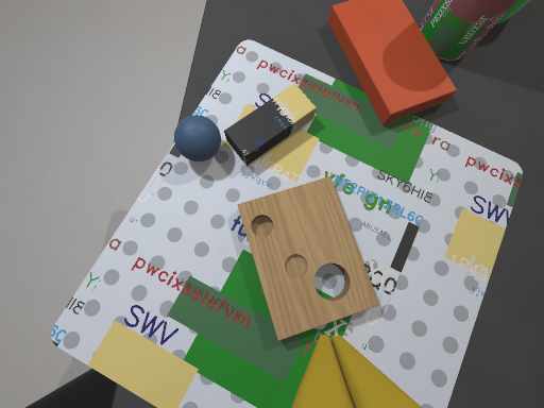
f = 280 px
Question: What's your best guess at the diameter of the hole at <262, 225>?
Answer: 0.021 metres

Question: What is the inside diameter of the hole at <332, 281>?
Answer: 0.033 metres

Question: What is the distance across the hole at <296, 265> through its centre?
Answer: 0.021 metres

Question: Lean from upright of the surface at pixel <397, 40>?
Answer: 90 degrees

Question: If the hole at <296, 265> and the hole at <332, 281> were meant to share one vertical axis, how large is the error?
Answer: 0.035 metres

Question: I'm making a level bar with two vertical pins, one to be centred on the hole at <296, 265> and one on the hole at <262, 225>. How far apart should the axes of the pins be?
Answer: 0.048 metres

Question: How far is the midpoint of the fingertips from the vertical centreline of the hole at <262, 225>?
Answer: 0.078 metres

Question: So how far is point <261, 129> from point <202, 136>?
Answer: 0.059 metres

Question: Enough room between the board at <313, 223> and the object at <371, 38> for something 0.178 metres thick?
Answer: no

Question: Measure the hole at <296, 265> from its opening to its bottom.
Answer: 0.004 metres

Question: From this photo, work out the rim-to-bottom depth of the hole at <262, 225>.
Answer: 0.010 metres

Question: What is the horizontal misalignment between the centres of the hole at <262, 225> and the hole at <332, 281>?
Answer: 0.081 metres

